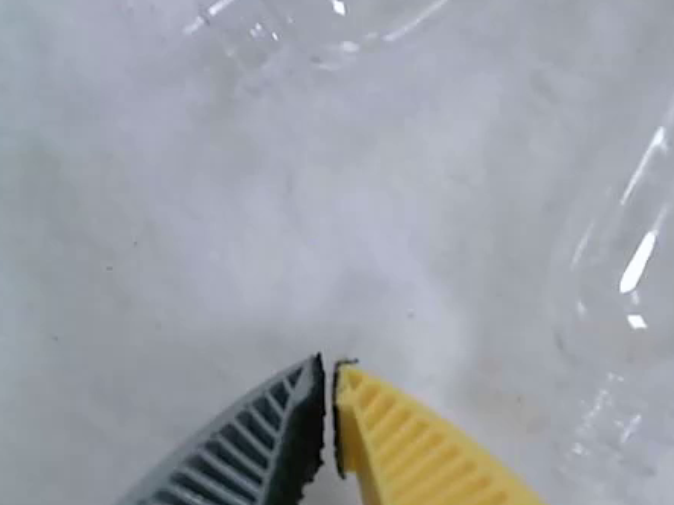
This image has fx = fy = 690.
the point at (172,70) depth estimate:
0.165 m
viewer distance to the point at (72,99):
0.173 m
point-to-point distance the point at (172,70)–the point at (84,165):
0.031 m
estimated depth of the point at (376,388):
0.119 m
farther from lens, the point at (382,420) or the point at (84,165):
the point at (84,165)
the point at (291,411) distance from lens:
0.112 m
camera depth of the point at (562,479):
0.124 m
